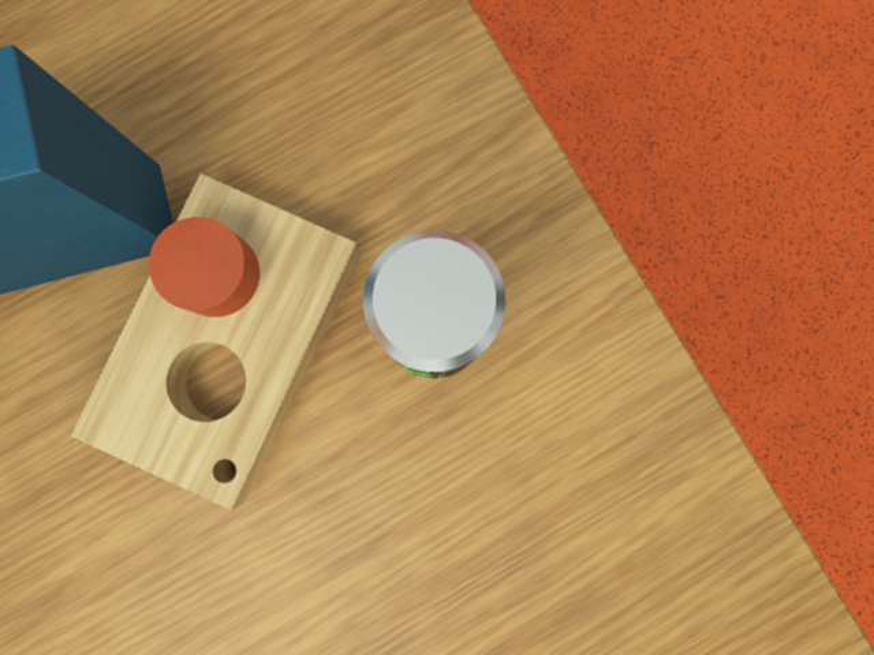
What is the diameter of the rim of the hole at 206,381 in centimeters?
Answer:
4.1 cm.
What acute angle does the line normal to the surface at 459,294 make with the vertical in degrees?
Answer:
0°.
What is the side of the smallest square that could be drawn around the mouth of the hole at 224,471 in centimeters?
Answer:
1.2 cm.
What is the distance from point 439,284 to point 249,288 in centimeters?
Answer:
13.4 cm.
